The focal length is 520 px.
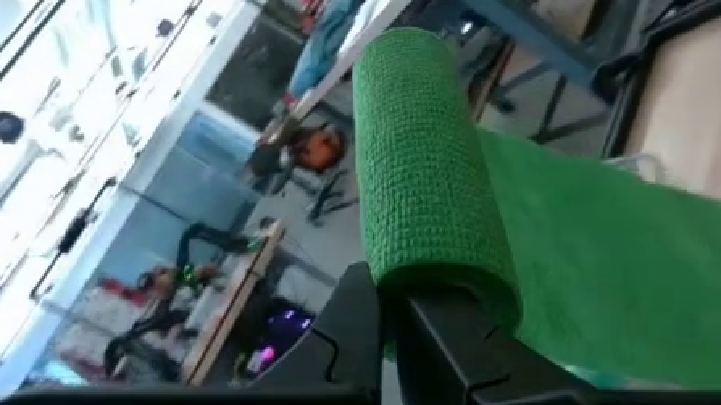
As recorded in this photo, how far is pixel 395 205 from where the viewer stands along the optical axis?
0.346ft

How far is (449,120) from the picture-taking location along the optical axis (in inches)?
4.94

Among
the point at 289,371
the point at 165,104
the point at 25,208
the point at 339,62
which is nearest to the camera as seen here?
the point at 289,371

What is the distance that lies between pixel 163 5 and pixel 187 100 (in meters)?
0.854

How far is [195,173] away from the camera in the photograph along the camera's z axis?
4.504 meters

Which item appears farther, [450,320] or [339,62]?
[339,62]

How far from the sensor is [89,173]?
422.5cm

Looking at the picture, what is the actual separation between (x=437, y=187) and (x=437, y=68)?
0.050 m

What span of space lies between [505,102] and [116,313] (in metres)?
2.986

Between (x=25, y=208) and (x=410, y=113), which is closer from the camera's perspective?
(x=410, y=113)

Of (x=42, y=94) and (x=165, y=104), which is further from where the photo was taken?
(x=165, y=104)

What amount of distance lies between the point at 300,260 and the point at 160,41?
7.919 feet

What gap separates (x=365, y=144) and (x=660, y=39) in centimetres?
69.3

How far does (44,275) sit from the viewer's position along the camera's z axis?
3.873 metres

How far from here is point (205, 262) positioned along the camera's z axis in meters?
3.747

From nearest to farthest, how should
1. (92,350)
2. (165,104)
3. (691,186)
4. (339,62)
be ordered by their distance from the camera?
(691,186) → (339,62) → (92,350) → (165,104)

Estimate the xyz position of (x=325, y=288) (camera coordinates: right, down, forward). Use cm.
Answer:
(-28.1, 66.5, 409.8)

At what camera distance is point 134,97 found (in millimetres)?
4475

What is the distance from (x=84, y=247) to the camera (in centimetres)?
402.0

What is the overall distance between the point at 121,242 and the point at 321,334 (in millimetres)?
4460

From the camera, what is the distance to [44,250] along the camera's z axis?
3912 millimetres

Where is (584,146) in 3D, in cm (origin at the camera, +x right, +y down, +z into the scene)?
(91.1, -23.1, 215.3)

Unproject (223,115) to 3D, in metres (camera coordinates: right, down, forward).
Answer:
(-1.243, -0.790, 4.681)
